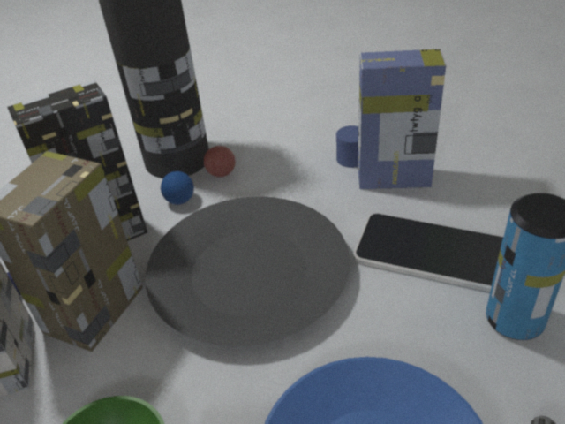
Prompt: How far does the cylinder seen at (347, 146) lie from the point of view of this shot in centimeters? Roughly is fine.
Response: 72 centimeters

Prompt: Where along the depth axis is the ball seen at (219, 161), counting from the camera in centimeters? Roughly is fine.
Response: 71 centimeters

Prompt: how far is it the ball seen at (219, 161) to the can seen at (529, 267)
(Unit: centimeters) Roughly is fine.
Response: 39 centimeters

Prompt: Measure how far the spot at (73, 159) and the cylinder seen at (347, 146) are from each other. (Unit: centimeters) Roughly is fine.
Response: 34 centimeters

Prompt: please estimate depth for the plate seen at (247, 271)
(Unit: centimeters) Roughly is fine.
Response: 61 centimeters

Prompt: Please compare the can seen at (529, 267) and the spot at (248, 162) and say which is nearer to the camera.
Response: the can seen at (529, 267)

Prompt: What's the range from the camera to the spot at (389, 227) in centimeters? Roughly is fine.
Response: 64 centimeters

